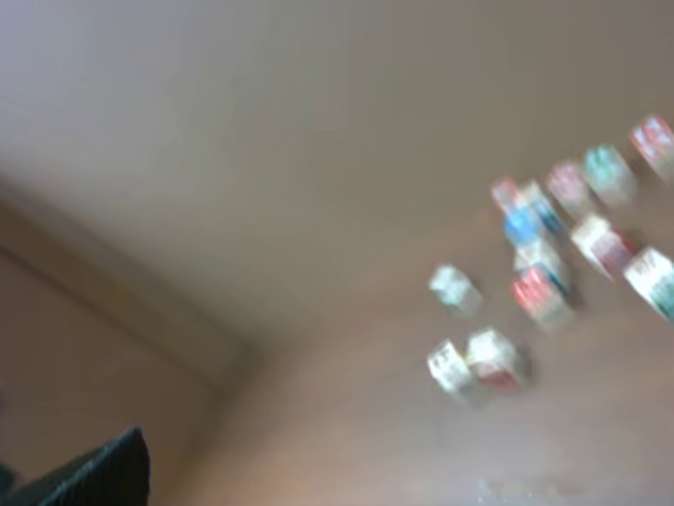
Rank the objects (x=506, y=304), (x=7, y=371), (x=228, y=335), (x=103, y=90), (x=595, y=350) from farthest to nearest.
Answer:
1. (x=228, y=335)
2. (x=7, y=371)
3. (x=103, y=90)
4. (x=506, y=304)
5. (x=595, y=350)

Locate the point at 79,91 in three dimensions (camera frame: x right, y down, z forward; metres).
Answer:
(-0.339, -0.215, 0.800)

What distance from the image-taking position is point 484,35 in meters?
0.544

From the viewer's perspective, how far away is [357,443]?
1.957ft

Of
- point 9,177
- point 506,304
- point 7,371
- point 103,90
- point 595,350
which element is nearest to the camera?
point 595,350

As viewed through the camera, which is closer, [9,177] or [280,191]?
[280,191]

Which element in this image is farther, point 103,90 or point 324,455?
point 103,90

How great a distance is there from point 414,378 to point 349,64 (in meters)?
0.352

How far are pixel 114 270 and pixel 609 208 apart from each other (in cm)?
88.4

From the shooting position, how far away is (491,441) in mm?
439

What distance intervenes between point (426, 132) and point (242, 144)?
0.850 ft

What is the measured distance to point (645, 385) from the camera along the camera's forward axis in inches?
13.91

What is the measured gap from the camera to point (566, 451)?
0.372m

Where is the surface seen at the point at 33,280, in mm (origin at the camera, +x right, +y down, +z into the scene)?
(-501, 47, 1007)

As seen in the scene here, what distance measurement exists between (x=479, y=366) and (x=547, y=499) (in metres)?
0.132

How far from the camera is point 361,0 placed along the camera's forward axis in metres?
0.565

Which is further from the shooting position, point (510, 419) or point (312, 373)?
point (312, 373)

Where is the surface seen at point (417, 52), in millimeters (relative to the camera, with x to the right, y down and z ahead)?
(87, -212, 583)

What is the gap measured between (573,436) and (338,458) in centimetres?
30.0

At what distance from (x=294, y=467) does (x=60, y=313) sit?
0.555 meters

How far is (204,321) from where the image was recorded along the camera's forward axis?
114.2cm

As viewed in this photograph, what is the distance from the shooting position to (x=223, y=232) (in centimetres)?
93.1

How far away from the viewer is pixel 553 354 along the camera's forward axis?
17.48 inches
